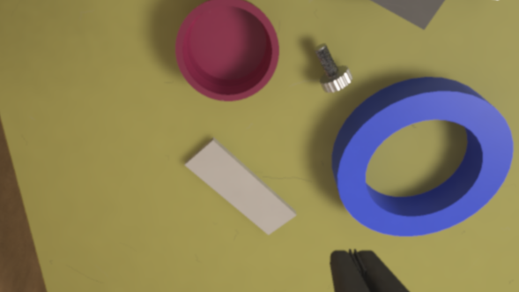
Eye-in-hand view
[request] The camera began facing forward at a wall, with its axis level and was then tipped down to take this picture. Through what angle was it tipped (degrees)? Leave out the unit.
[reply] 61
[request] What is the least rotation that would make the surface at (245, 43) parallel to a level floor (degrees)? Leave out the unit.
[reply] 0
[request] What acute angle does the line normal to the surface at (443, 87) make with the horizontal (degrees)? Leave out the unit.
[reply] 2
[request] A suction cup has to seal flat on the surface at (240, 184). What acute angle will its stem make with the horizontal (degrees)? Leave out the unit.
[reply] 90
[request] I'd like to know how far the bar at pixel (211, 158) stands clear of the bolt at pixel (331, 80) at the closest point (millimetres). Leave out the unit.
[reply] 78
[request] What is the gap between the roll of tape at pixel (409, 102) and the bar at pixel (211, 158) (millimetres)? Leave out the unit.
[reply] 38
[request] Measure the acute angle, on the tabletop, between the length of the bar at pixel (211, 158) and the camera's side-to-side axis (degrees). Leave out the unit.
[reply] 48
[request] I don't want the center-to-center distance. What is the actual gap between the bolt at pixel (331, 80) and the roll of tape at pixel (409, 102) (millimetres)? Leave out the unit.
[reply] 24
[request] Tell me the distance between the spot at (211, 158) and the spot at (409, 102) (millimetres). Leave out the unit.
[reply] 134
